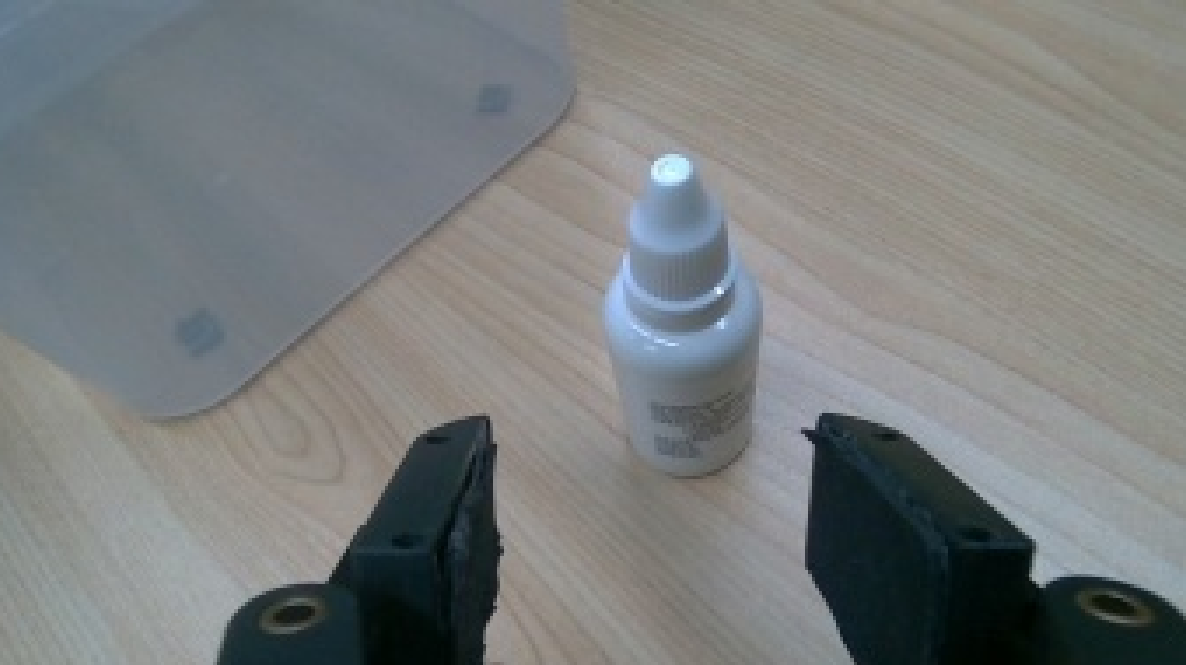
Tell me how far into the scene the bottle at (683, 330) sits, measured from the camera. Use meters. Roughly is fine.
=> 0.13 m
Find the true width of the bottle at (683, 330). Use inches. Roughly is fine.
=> 1 in
